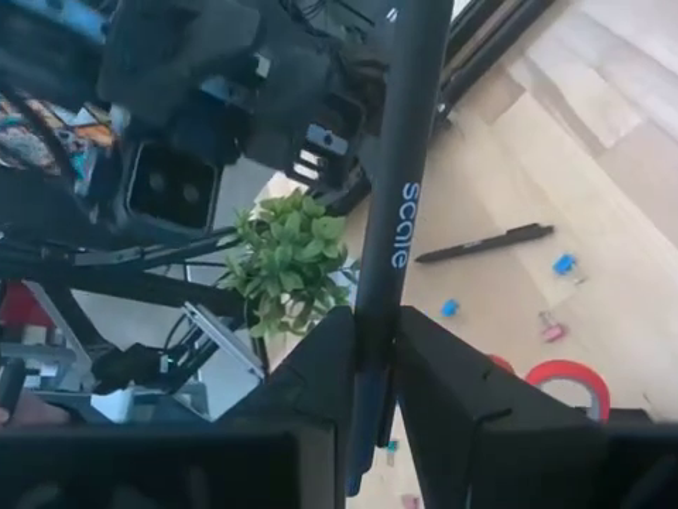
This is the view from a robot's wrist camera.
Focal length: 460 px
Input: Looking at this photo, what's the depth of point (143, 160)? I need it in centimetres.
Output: 23.0 cm
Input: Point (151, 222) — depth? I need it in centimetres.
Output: 23.4 cm
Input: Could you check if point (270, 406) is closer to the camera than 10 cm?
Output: yep
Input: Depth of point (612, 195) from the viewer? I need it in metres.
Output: 0.356 m
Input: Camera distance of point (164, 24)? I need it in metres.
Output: 0.194 m
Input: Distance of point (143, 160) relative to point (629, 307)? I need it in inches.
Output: 13.2 in
